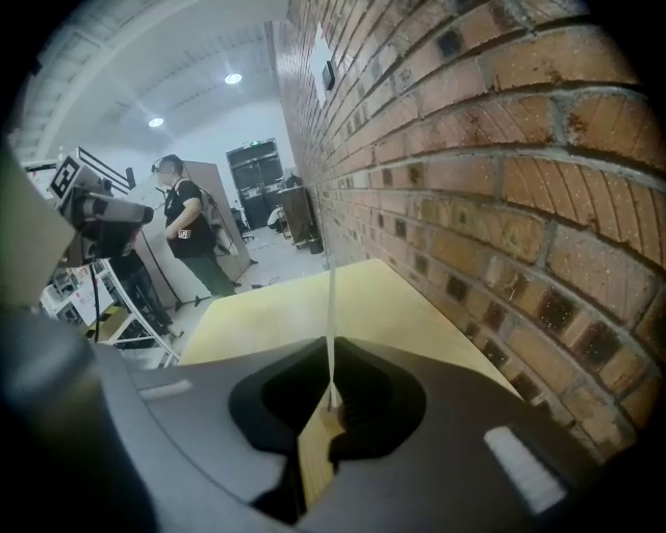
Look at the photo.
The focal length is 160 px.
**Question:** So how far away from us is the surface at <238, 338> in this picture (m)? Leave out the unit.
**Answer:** 0.313

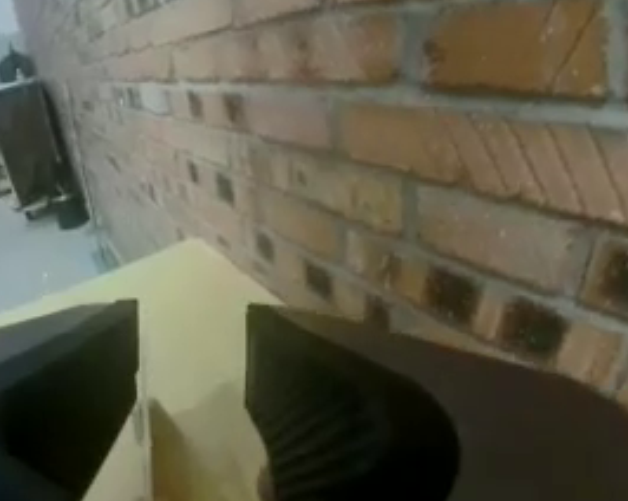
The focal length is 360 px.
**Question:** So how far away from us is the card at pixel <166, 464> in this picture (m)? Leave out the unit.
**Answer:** 0.319

